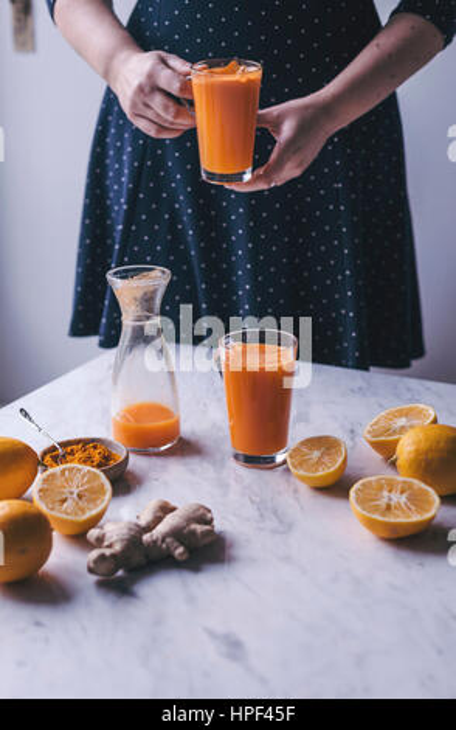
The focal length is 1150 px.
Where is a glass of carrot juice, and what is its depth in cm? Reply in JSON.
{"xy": [258, 393], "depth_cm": 104.8}
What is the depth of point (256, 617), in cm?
86.5
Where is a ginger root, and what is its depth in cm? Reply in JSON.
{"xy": [149, 538], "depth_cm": 92.1}
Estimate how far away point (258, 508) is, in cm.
99.3
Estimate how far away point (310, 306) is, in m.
1.446
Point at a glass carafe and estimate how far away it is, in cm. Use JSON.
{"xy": [143, 364], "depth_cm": 110.2}
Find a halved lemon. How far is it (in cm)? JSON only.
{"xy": [394, 505], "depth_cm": 95.3}
